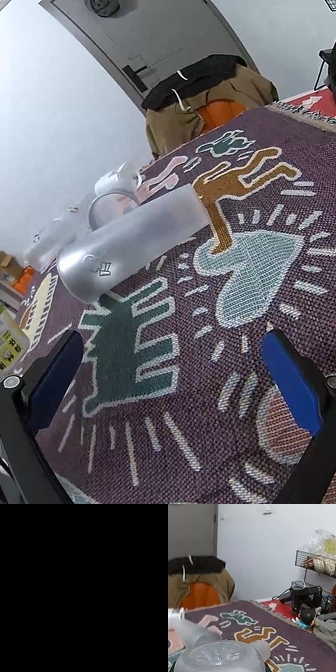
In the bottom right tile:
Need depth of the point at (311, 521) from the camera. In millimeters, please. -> 845 millimetres
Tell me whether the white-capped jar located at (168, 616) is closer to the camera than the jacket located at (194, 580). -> yes
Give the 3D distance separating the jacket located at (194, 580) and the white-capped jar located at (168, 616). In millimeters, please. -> 678 millimetres
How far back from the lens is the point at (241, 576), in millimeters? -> 1500 millimetres
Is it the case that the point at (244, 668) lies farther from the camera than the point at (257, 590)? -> no
